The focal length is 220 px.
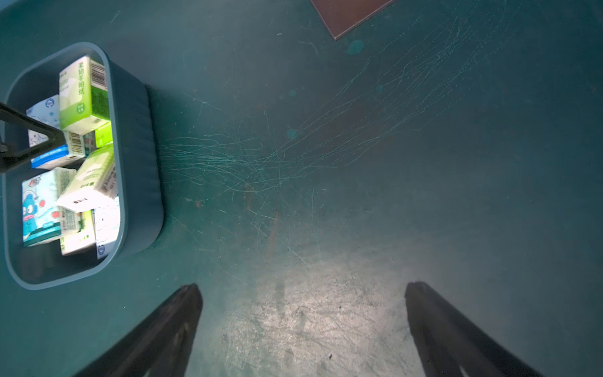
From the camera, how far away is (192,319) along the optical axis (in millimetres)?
94

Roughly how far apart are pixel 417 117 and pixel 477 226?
11.5cm

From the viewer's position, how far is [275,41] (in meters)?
0.273

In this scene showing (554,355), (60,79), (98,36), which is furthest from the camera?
(98,36)

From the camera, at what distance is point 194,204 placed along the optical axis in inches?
11.00

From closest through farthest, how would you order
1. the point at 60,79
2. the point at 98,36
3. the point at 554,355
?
the point at 554,355
the point at 60,79
the point at 98,36

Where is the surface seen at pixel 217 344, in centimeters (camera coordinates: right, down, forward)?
(-9.5, 16.3, 25.9)

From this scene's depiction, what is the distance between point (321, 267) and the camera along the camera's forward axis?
24.4cm

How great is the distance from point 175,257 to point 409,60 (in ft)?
1.144

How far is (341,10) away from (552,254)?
0.315 meters

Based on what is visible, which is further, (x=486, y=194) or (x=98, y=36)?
(x=98, y=36)

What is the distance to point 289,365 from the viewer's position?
243mm

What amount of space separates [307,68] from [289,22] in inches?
2.53

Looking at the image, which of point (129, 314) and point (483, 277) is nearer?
point (483, 277)

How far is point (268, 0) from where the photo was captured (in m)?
0.279

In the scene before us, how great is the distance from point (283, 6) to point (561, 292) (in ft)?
1.313

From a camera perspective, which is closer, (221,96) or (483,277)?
(483,277)

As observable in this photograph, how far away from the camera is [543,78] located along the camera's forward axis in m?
0.217

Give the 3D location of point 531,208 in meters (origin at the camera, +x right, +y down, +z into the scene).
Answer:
(0.214, 0.018, 0.213)

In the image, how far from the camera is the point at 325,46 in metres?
0.261

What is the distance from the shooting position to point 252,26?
0.923ft

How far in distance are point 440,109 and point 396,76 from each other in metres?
0.056

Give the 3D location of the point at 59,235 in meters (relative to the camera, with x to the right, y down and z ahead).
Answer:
(-0.275, 0.050, 0.252)
